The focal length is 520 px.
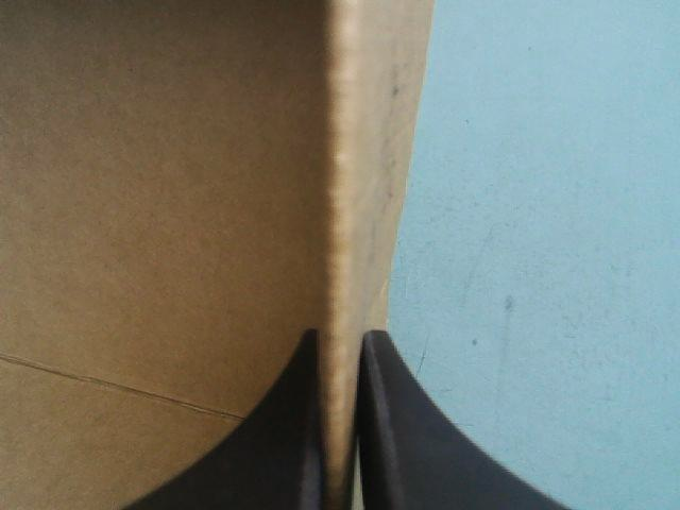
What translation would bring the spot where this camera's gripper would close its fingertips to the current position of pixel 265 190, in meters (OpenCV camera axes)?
(-0.026, -0.045, 0.054)

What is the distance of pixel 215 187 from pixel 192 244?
0.02 metres

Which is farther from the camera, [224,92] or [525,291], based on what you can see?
[525,291]

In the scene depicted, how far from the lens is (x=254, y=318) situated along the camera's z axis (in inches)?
7.46

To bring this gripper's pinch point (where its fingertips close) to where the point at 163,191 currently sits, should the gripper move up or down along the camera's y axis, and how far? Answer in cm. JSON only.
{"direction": "up", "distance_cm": 4.5}

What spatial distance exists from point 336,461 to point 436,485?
3.3 centimetres

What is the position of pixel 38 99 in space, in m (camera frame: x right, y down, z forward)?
(-0.101, -0.044, 0.179)

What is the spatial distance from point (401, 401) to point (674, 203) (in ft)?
1.32

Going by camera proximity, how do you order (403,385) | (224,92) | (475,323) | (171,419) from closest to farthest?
1. (403,385)
2. (224,92)
3. (171,419)
4. (475,323)

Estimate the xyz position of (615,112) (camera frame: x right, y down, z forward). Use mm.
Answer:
(222, -95, 425)

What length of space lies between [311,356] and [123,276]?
11.6 centimetres

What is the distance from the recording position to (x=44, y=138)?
182 mm

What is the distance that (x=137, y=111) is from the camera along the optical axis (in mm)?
175

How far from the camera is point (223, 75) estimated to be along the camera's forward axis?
0.551ft

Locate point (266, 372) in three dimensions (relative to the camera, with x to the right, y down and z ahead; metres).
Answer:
(-0.027, 0.053, 0.195)

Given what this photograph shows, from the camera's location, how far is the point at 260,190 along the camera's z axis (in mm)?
176

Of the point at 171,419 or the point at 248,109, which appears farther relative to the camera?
the point at 171,419

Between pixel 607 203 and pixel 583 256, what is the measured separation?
4.8 cm

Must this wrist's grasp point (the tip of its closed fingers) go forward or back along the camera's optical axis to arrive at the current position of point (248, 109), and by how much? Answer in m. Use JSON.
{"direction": "forward", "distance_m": 0.047}

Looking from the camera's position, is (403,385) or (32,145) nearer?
(403,385)

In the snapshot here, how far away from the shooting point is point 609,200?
1.317ft

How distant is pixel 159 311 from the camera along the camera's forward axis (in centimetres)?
19.5

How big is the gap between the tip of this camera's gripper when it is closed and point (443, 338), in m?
0.26

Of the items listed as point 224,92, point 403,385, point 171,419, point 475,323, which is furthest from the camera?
point 475,323

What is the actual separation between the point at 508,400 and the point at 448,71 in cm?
25.7

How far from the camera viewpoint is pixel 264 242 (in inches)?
7.12

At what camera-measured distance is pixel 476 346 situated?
36.6cm
